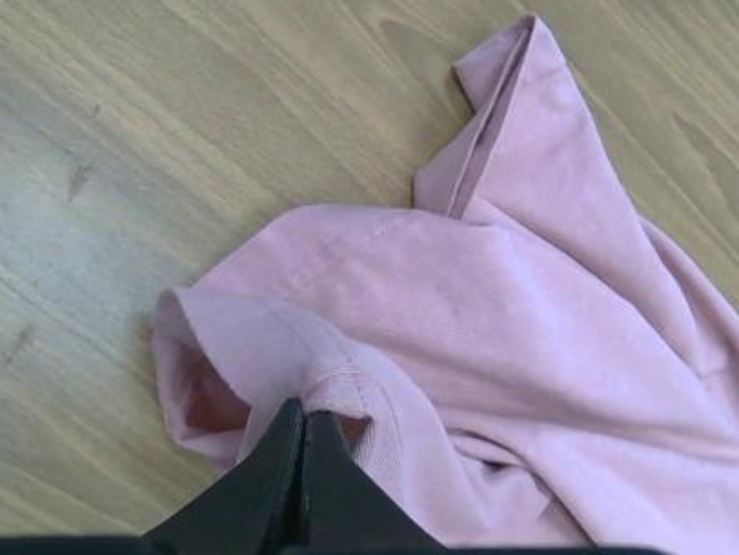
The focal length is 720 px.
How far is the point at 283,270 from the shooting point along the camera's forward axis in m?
0.255

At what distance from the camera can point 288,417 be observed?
13.2 cm

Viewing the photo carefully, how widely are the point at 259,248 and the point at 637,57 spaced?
0.217 meters

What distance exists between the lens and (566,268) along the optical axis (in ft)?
0.961

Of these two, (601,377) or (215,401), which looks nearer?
(215,401)

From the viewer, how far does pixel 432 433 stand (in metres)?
0.209

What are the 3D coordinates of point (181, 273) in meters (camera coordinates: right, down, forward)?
(-0.067, -0.001, 0.252)

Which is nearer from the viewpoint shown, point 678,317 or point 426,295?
point 426,295

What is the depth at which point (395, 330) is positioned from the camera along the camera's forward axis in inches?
10.17

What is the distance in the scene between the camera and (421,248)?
261 mm

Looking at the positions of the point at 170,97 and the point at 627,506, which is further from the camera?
the point at 627,506

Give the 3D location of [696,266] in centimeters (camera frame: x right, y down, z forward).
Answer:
(14.8, -0.4, 33.1)

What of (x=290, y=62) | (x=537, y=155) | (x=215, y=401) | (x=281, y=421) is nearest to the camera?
(x=281, y=421)

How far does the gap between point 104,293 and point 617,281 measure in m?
0.207

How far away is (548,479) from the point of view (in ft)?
0.928

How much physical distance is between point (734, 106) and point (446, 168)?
186mm

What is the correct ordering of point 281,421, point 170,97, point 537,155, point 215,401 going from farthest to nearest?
point 537,155, point 170,97, point 215,401, point 281,421

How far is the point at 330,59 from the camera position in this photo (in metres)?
0.288

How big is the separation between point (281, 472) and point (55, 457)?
0.158m

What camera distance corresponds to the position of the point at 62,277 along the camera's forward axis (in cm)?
23.6

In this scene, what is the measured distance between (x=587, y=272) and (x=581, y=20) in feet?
0.410

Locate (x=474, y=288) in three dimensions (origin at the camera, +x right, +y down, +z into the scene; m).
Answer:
(0.038, 0.004, 0.263)

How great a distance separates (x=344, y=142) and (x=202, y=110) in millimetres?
56
